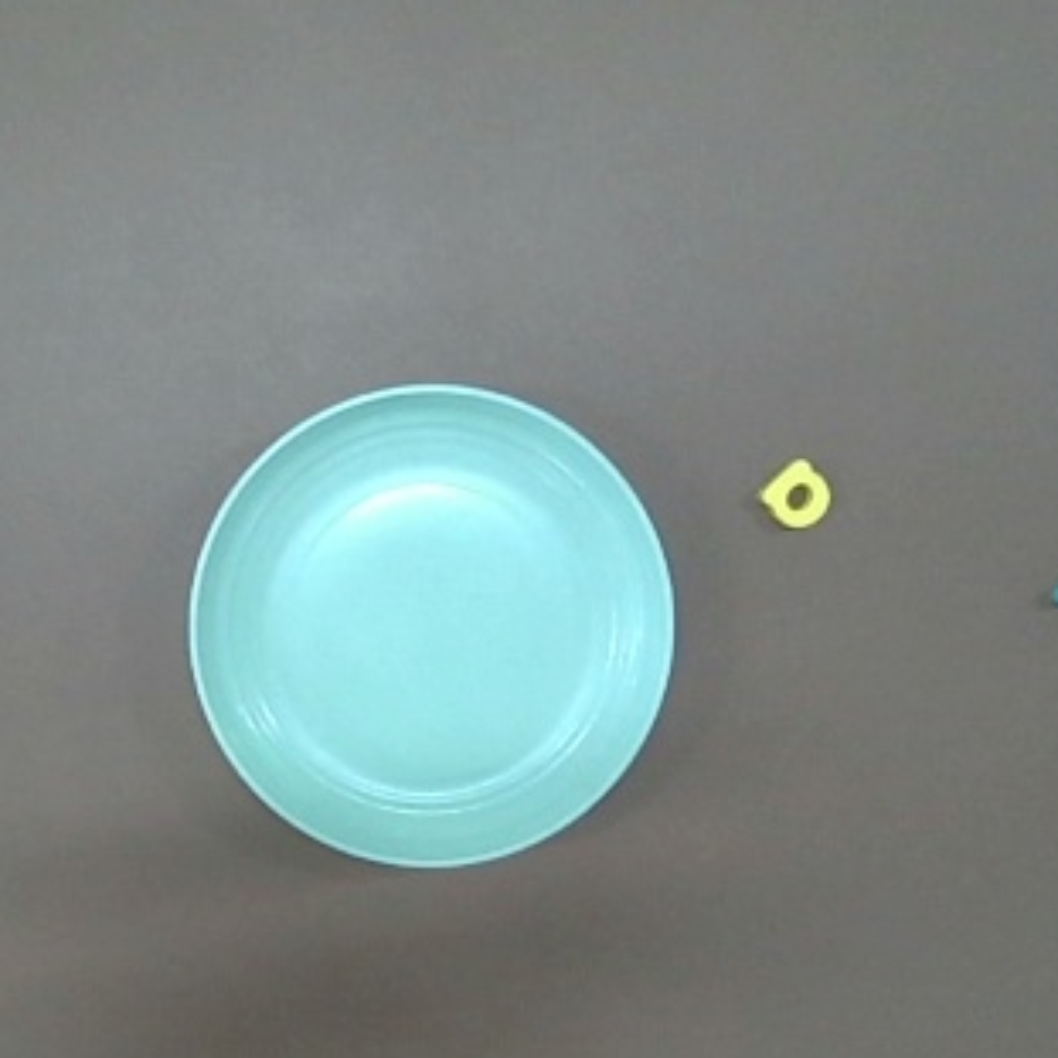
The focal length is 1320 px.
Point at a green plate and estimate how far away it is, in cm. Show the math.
Pixel: (433, 583)
Edge pixels: (192, 625), (671, 625)
Size in pixels = 671 − 192 = 479 px
Physical size ≈ 19.6 cm
Depth = focal length × physical size ÷ size in pixels = 1320 × 19.6 ÷ 479 = 54.0 cm
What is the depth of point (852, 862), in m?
0.581
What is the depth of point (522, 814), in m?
0.557
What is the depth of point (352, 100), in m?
0.530
